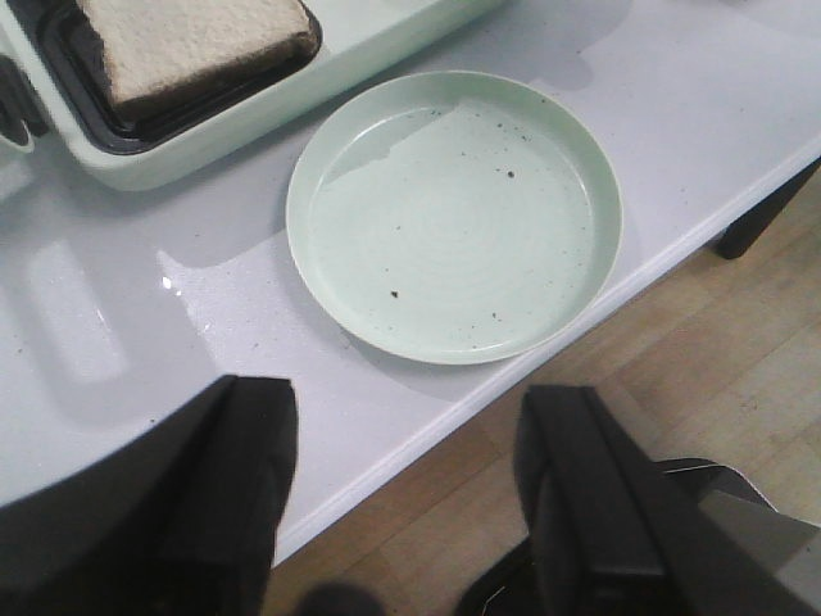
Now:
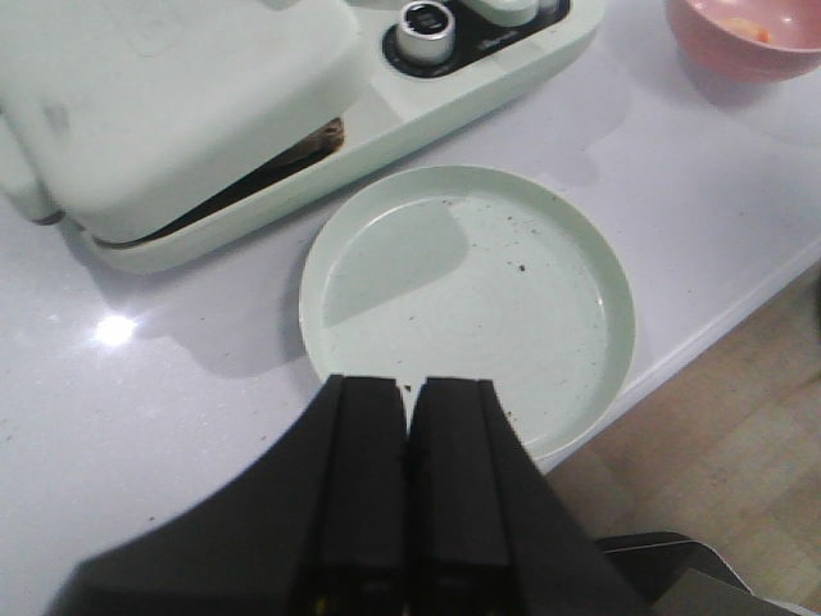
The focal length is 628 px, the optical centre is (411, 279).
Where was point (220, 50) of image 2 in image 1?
out of view
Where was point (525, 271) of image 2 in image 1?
[513, 177]
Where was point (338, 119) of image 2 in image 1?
[308, 21]
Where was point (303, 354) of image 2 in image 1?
[291, 264]
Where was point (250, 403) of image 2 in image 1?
[244, 312]
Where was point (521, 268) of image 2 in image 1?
[510, 175]
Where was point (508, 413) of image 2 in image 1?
[493, 315]
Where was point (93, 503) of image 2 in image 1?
[99, 405]
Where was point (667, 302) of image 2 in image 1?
[660, 203]
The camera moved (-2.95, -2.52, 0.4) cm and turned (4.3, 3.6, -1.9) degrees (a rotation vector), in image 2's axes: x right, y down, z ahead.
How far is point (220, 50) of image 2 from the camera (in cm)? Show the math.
Match in image 1: out of view, so can't triangulate
Estimated depth: about 29.0 cm
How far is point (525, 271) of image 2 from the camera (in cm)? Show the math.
Match in image 1: (513, 177)
Lens distortion: small
With the camera's turn undone = (513, 177) rotated by (-4.3, -3.6, 1.9) degrees = (475, 228)
Parallax in x = 475 - 525 = -50 px
Pixels from centre = 475 - 411 = 64 px
Depth = (focal length * move right - pixels from centre * move ahead) / parallax = (628 * (-2.95) - 64 * 0.4) / (-50) = (-1852.6 - 25.6) / (-50) = -1878.2 / (-50) = 37.6 cm
